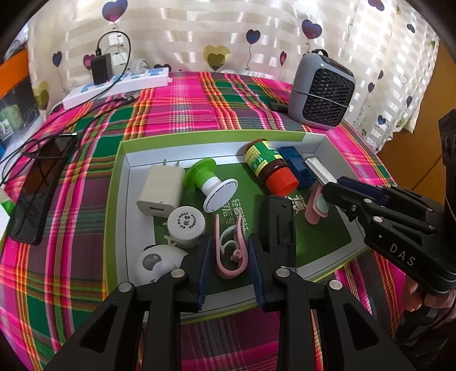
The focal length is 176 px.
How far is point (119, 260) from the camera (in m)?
0.097
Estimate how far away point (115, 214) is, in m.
0.109
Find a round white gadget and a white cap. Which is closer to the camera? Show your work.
Round white gadget: pixel (156, 262), depth ~ 9.5 cm
White cap: pixel (186, 225), depth ~ 11.6 cm
Compare the depths: 9.5 < 11.6
Answer: round white gadget
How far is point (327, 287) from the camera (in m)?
0.062
